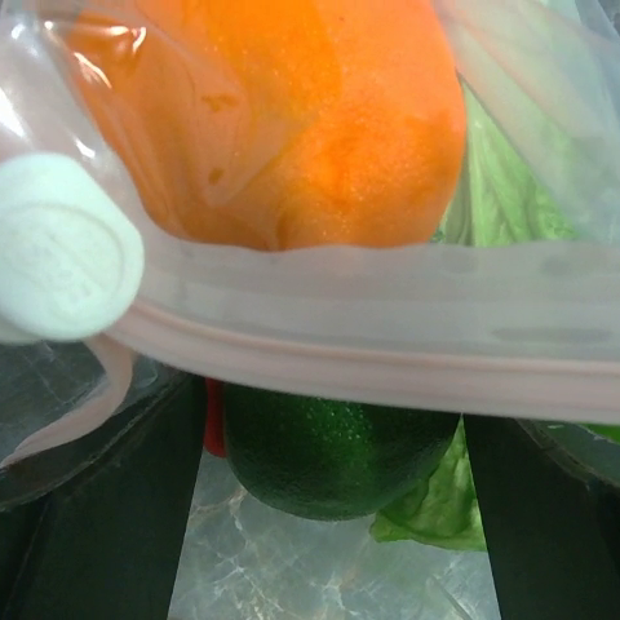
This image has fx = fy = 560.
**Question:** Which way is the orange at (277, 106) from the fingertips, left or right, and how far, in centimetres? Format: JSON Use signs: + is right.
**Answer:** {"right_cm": -1.0}

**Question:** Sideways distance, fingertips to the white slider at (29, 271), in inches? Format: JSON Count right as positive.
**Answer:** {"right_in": -1.8}

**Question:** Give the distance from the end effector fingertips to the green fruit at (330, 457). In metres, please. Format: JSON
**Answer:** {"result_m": 0.029}

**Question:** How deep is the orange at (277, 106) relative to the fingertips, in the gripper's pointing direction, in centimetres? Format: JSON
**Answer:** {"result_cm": 2.0}

